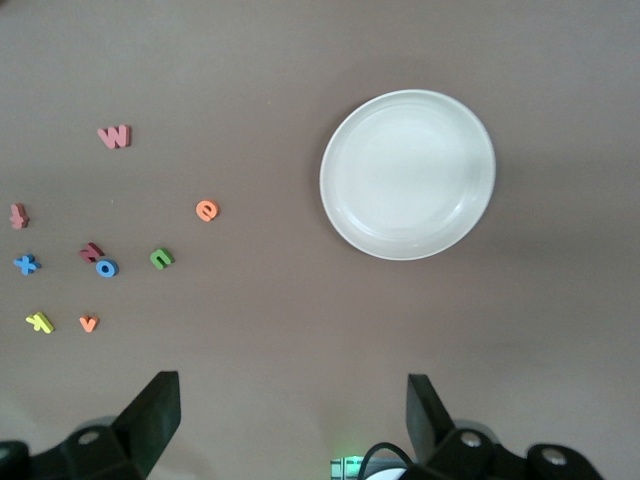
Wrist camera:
How far off is the beige plate at [407, 175] from the surface at [46, 115]? (in metres)
Answer: 0.436 m.
1 m — is the beige plate at [407, 175] closer than that to the camera?
Answer: Yes.
Which sits closer to the camera, the surface at [499, 414] or the surface at [3, 153], in this frame?
Answer: The surface at [3, 153].
